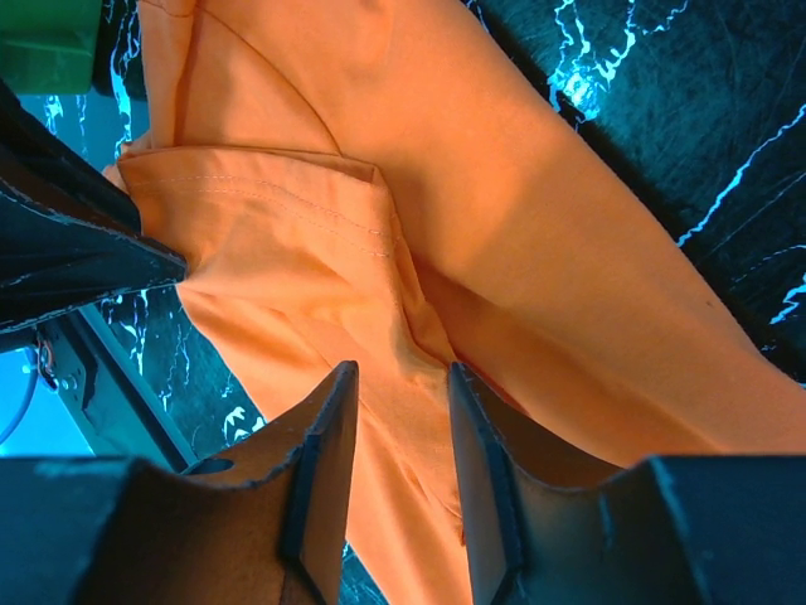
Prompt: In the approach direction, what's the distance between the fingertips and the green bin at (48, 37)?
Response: 183 mm

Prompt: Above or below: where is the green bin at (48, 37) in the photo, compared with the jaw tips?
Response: Above

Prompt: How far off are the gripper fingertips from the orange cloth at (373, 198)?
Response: 55 mm

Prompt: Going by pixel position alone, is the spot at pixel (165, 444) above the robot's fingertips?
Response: No

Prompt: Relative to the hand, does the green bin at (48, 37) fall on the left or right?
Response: Left

